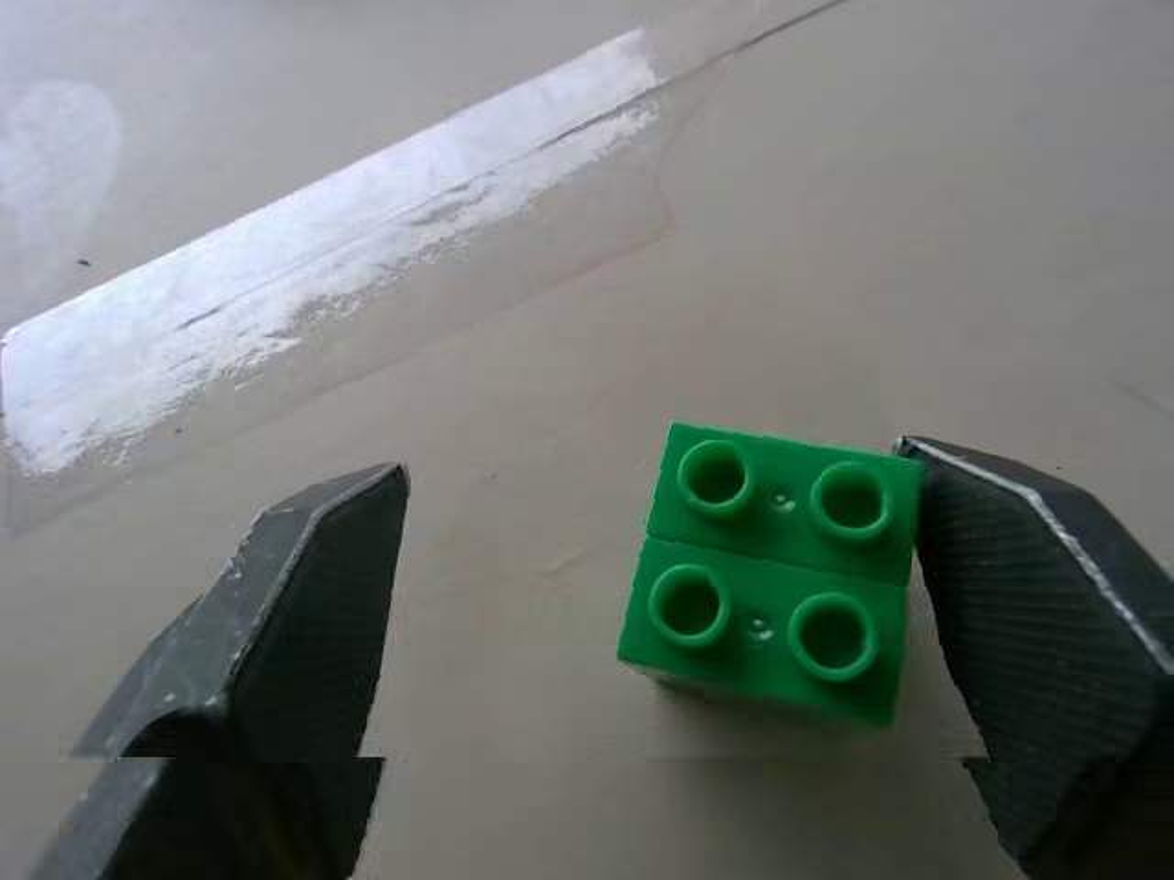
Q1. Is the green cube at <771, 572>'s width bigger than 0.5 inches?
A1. yes

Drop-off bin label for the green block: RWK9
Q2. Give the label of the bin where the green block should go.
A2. The green block should go in the bin labelled RWK9.

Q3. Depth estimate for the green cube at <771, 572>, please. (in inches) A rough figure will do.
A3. 3 inches

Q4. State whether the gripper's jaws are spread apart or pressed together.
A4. The gripper's jaws are spread apart.

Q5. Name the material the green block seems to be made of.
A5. Plastic

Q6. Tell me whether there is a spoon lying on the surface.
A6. No, there isn't.

